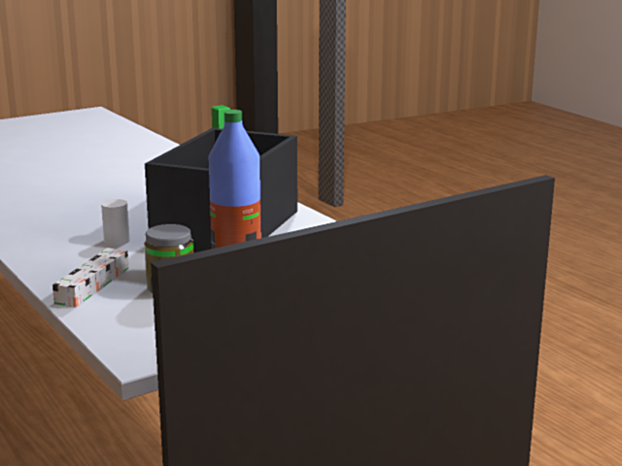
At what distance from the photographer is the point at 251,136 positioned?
6.947 feet

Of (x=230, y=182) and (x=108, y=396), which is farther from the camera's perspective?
(x=108, y=396)

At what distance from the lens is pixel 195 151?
2070 mm

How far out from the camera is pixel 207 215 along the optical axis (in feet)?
6.17

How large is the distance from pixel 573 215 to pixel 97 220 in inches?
102.23

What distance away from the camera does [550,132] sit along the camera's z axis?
18.000ft

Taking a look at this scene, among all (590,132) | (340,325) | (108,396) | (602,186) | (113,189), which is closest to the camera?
(340,325)

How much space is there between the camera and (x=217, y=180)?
169.1 cm

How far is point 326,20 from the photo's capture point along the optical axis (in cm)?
404.1

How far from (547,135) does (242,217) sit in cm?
401.3

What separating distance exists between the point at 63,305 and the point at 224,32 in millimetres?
3639

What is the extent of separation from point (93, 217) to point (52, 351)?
99.7cm

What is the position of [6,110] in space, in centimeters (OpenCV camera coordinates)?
(-145.9, -58.9, 472.3)

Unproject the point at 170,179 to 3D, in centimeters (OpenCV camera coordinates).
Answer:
(-26.8, -10.3, 188.4)

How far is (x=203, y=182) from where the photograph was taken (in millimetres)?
1860

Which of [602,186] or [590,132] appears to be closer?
[602,186]

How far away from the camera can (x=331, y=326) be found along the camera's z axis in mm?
1388
